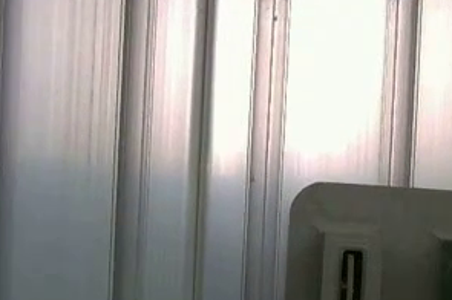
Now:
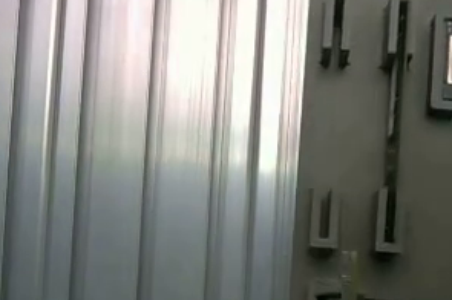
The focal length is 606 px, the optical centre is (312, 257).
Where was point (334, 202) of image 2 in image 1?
out of view
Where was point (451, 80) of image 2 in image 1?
out of view
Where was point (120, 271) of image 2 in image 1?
out of view
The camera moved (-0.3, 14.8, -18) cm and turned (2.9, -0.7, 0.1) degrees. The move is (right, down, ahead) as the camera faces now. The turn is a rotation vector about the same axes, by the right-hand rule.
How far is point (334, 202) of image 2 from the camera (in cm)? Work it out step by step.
Match in image 1: out of view, so can't triangulate
Estimated depth ~ 34.0 cm
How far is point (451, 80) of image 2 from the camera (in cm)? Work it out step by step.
Match in image 1: out of view, so can't triangulate
Estimated depth ~ 34.1 cm
